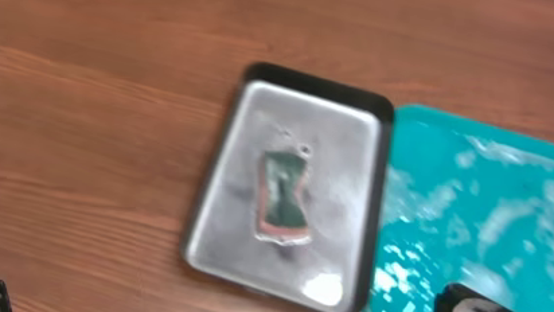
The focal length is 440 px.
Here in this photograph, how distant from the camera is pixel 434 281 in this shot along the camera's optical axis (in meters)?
0.481

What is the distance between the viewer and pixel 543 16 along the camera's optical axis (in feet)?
2.382

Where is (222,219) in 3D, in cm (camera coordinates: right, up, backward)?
(-6.0, -6.9, -46.8)

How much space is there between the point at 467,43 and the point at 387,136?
239 mm

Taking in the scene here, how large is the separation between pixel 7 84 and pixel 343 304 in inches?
18.53

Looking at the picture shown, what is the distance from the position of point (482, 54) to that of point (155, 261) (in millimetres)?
539

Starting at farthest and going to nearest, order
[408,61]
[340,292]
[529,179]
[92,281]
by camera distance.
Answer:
1. [408,61]
2. [529,179]
3. [340,292]
4. [92,281]

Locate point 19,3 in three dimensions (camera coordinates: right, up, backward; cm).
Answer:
(-36.4, 21.6, -57.2)

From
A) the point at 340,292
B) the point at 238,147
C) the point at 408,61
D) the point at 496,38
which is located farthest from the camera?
the point at 496,38

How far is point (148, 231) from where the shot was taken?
0.454 metres

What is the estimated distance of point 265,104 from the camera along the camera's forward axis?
0.543m

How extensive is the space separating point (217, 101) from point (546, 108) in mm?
445

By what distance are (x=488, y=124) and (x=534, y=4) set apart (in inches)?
10.87

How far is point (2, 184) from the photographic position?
447mm

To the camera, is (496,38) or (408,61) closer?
(408,61)

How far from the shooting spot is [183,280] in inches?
17.20

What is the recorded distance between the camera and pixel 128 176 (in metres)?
0.479

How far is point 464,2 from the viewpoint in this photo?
2.348 ft

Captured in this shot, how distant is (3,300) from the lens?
0.087 metres

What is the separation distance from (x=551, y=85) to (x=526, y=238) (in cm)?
25.5

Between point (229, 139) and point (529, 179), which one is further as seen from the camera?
point (529, 179)

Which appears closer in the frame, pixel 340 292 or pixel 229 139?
pixel 340 292

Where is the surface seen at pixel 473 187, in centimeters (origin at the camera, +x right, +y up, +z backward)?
(22.9, -3.7, -54.6)
